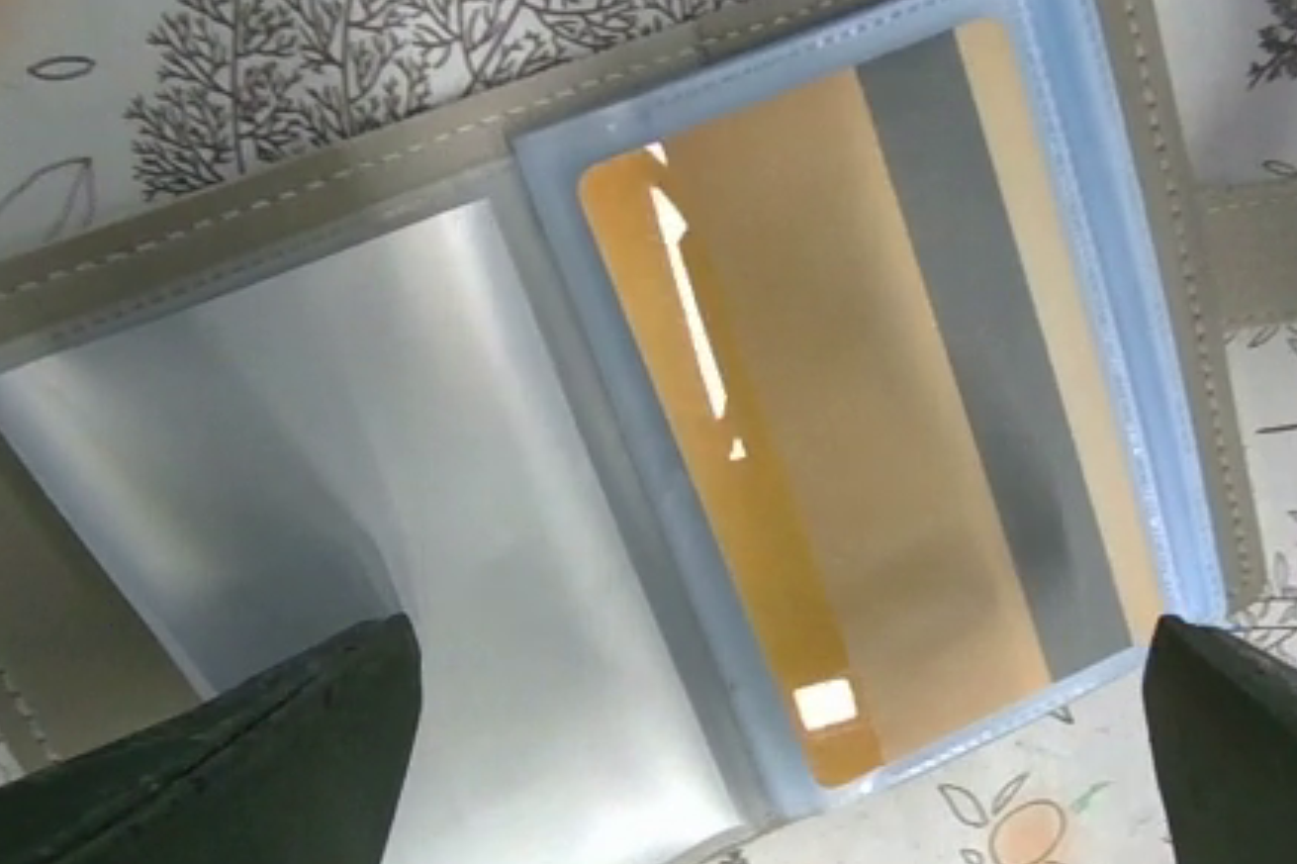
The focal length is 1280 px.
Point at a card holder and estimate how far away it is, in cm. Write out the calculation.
Pixel: (684, 375)
Endpoints: (597, 57), (959, 749)
Size in pixels = sqrt((959 - 597)^2 + (749 - 57)^2) = 781 px
Actual size ≈ 10.0 cm
Distance = focal length * actual size / size in pixels = 1280 * 10.0 / 781 = 16.4 cm
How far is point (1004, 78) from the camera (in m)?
0.15
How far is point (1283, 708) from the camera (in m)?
0.11
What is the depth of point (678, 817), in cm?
17.6
